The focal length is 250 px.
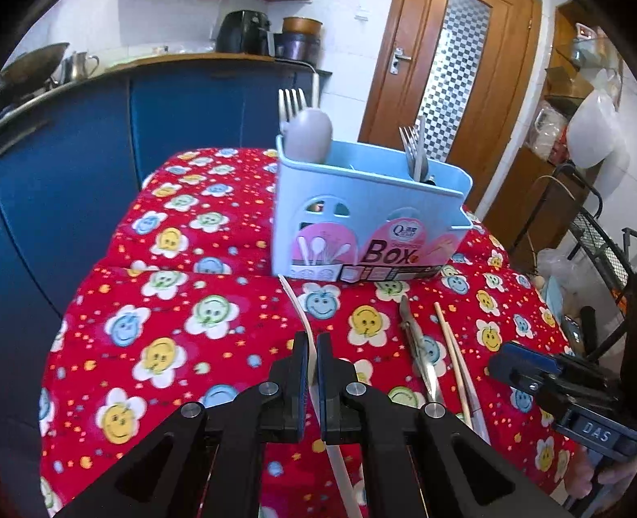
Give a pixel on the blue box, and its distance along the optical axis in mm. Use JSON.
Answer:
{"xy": [361, 223], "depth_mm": 182}

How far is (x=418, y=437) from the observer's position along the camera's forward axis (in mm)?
59

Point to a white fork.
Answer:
(310, 341)

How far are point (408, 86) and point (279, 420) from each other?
1580 millimetres

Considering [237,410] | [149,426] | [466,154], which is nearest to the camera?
[237,410]

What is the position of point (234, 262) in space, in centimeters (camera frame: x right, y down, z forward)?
(-8.3, 0.3, 23.8)

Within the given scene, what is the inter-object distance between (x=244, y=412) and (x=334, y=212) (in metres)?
0.140

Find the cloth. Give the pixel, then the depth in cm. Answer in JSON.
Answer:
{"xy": [158, 321], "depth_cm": 15.8}

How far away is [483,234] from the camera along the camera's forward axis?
1.196ft

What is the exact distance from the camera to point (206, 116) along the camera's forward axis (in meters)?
0.648

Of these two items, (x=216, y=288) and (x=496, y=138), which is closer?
(x=216, y=288)

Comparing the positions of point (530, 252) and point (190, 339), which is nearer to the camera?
point (190, 339)

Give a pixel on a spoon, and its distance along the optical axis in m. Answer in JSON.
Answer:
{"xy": [310, 136], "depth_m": 0.133}

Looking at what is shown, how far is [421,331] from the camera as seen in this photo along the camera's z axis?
19.6cm

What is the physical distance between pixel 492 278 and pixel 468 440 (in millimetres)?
290

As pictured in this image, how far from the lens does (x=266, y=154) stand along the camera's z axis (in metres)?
0.425

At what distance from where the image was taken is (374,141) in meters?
1.415

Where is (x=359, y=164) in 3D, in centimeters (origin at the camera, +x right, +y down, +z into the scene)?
(3.7, -8.5, 21.2)

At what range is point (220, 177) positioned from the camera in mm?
336

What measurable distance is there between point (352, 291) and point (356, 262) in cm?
2.6

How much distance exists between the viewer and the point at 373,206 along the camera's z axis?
172mm
